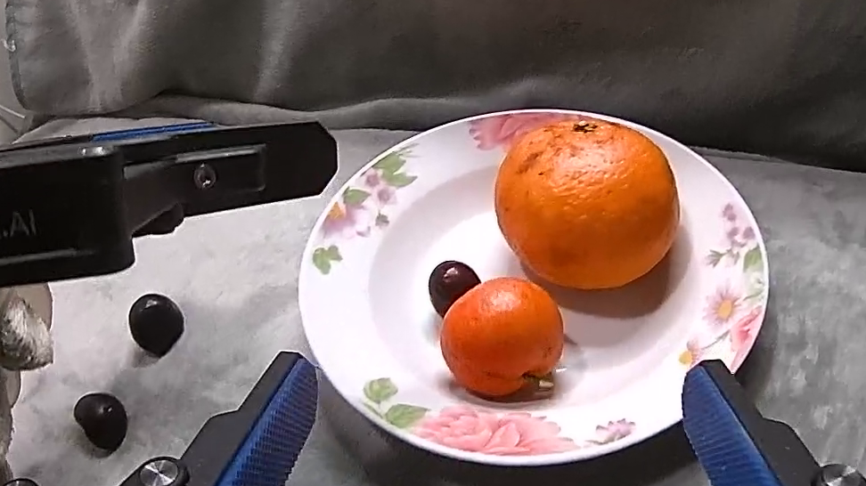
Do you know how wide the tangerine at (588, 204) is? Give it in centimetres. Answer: 6.8 centimeters
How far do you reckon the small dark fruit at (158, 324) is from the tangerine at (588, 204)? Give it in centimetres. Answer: 19.1 centimeters
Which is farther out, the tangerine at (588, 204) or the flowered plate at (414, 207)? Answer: the flowered plate
